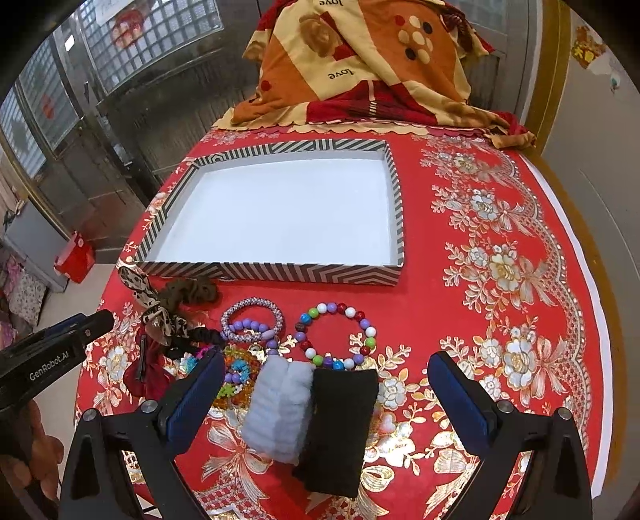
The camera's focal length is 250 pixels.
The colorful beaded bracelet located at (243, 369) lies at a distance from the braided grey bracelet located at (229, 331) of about 4 centimeters.
